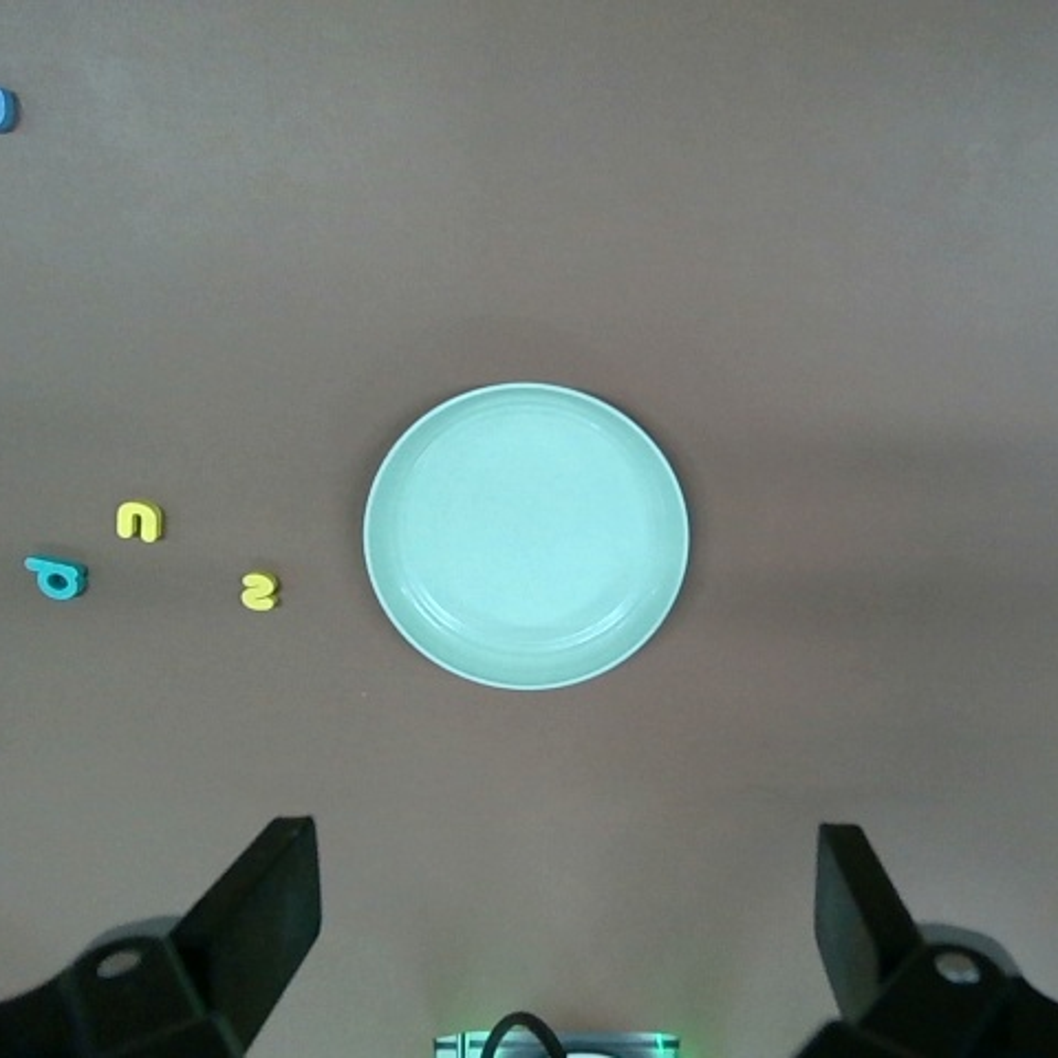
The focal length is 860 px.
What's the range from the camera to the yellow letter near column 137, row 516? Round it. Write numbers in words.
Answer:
twenty-one inches
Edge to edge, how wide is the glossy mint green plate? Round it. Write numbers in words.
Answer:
eight inches
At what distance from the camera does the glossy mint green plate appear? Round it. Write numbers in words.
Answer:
twenty-one inches
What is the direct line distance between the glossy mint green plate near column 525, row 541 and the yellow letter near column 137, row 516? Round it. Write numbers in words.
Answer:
nine inches
